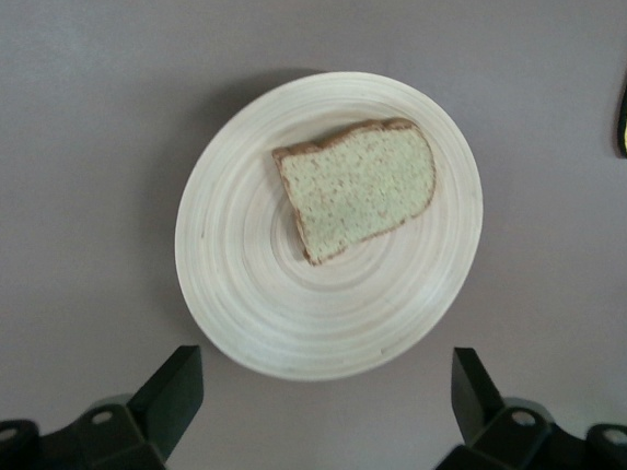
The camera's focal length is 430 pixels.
Centering the claw on the bread near (x=356, y=189) means moving it 0.5 inches to the right and 2.5 inches up.
Relative to my fingers, the plate near (x=242, y=273) is on my left.
The remaining forward travel before the fingers are even with the plate near (x=242, y=273) is 8.9 inches.
For the fingertips to be even with the bread near (x=356, y=189), the arm must advance 9.3 inches.
